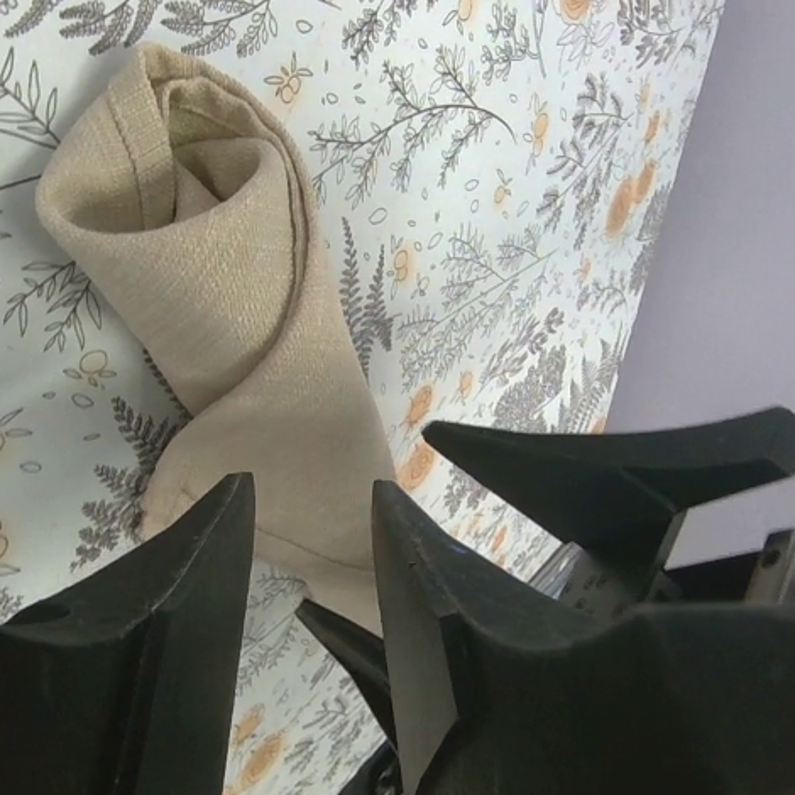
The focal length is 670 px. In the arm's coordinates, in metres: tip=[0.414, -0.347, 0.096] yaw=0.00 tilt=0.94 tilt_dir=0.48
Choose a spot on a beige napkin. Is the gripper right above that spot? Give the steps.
Beige napkin: pixel (173, 193)
Going straight down, the gripper lands at: (121, 400)
Error right in the image ≈ 0.011 m
Error up in the image ≈ 0.058 m
Image right, in the arm's axes = (cos(yaw), sin(yaw)) = (cos(0.00), sin(0.00)) = (1.000, 0.000)
Image up, in the arm's axes = (-sin(yaw), cos(yaw)) = (0.000, 1.000)
Move = error right × image right + error up × image up = 0.011 × (1.000, 0.000) + 0.058 × (0.000, 1.000) = (0.011, 0.058) m
New position = tip + move = (0.414, -0.347) + (0.011, 0.058) = (0.425, -0.289) m
Length of the move = √(0.011² + 0.058²) = 0.059 m
Lined up (within 0.02 m)? 0.059 ≥ 0.02, so no
